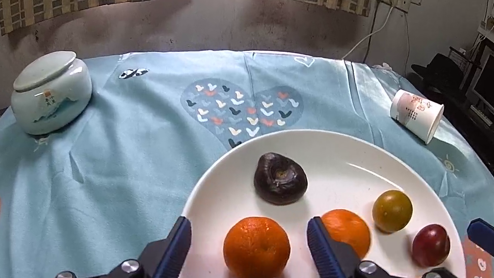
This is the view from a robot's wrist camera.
Q: How wide should I open the fingers to get around the dark plum at pixel <281, 183>? Reply in plain English.
A: My estimate is 4.7 cm.
Q: Which of the white oval plate at pixel <348, 179> or the paper cup at pixel <414, 111> is the shorter distance from the camera? Reply in plain English.
A: Going with the white oval plate.
